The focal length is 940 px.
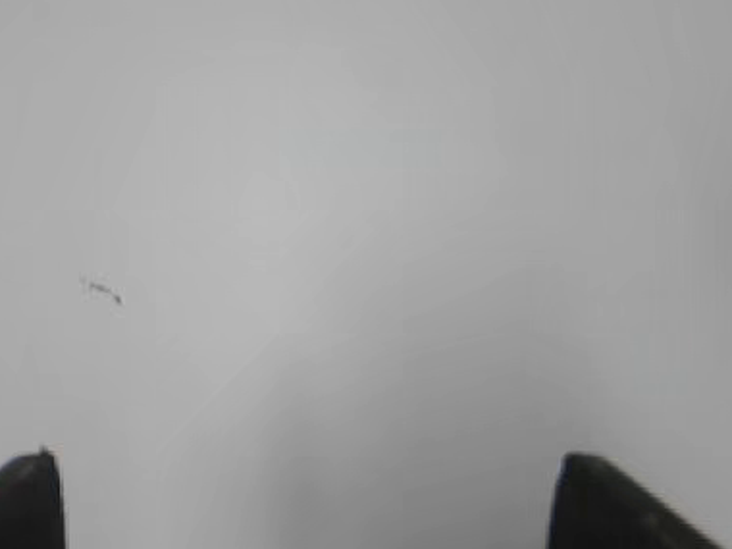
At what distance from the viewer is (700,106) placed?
304mm

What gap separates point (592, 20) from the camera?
309 millimetres

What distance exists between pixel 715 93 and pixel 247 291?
6.22 inches

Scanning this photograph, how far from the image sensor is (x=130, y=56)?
1.027ft

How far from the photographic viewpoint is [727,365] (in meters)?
0.295

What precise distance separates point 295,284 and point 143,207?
57 mm

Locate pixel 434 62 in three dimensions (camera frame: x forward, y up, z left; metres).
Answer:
(0.310, 0.069, -0.022)

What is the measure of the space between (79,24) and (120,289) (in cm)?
9.2

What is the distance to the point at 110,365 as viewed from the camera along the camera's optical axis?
0.303 m

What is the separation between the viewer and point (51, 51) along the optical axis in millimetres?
314

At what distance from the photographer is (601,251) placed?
301mm

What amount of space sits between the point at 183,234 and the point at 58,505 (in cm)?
19.6

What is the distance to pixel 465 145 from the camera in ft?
1.005

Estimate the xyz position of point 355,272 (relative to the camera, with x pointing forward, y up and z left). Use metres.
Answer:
(0.304, 0.001, 0.003)

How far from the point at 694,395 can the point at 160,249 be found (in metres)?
0.172

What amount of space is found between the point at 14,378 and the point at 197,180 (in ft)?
0.292

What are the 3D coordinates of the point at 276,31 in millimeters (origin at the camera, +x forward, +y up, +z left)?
(313, 81, 30)

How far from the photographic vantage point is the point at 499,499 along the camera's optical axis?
29.5cm
